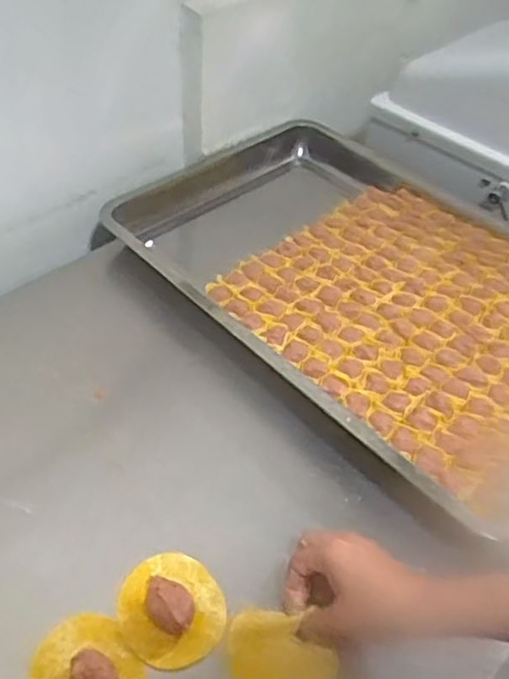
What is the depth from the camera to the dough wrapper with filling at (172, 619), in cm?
50.9
